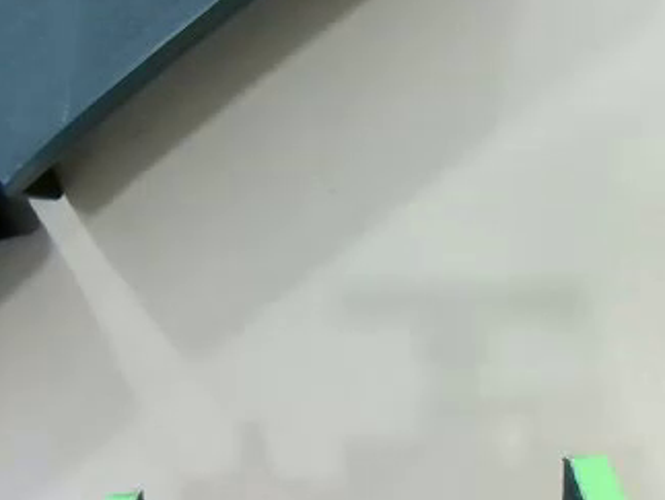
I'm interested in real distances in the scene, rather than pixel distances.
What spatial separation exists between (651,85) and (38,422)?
25.7 centimetres

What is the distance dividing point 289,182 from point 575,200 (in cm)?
9.9

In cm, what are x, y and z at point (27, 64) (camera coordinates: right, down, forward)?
(-9.2, -5.6, 20.9)

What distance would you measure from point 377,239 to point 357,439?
0.068 m

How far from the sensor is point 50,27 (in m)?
0.208

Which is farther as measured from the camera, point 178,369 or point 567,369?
point 178,369

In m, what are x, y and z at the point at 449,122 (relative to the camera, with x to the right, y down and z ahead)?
(0.040, -0.044, 0.254)

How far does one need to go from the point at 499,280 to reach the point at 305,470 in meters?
0.091

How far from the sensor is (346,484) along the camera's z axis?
0.243 meters

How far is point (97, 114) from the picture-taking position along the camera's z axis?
0.695 feet

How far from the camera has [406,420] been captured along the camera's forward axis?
0.242 meters

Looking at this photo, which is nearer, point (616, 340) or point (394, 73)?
point (616, 340)

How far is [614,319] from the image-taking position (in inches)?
9.24

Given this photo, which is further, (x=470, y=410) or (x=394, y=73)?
(x=394, y=73)

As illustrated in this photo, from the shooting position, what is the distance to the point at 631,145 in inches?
9.51

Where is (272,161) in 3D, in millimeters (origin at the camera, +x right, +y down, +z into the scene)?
(-21, -31, 263)

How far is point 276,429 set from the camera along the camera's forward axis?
0.819 ft

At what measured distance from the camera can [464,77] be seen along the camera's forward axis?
255mm

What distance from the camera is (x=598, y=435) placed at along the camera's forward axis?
0.230m

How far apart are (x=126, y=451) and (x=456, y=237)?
5.50 inches

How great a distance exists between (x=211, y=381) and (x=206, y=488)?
3.8cm
